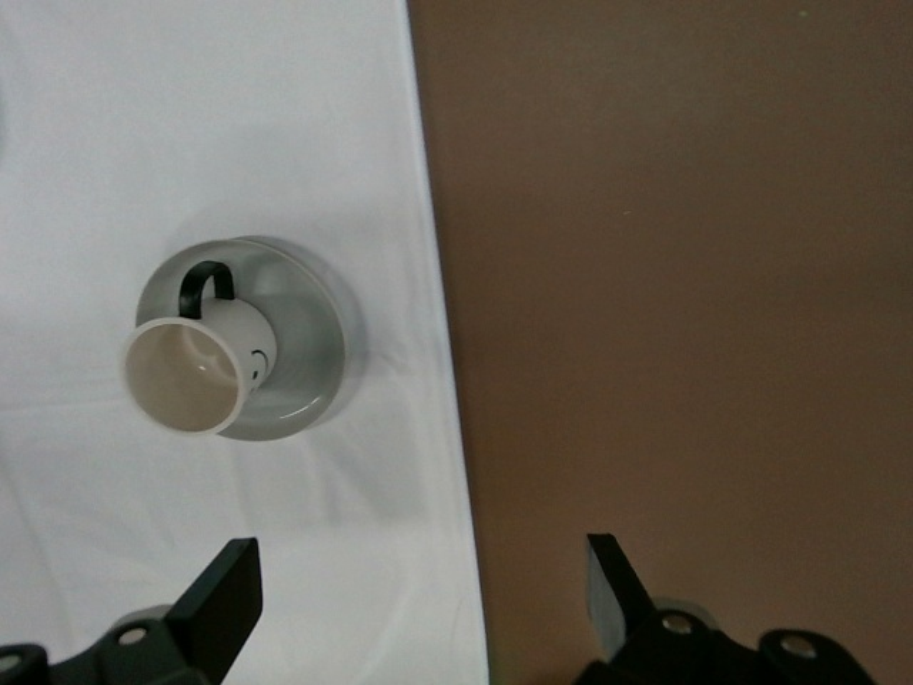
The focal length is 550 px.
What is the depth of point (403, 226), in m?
0.456
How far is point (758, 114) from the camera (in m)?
0.418
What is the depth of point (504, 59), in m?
0.413
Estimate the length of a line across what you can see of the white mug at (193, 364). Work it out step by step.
Actual size ~ 11.8 cm
Edges: (147, 415), (250, 304)
Size in the image = sqrt((250 - 147)**2 + (415 - 304)**2) = 151 px
